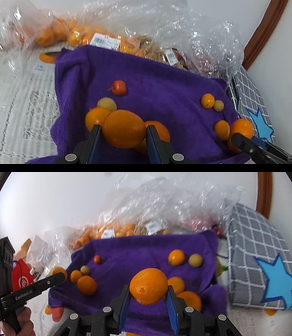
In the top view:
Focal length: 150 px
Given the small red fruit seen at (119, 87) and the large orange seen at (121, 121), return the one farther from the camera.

My answer is the small red fruit.

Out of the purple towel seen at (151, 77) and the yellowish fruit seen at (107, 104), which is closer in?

Pretty sure it's the yellowish fruit.

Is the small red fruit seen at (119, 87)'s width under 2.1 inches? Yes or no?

yes

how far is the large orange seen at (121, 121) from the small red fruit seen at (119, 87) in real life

Somewhere around 10.9 centimetres.

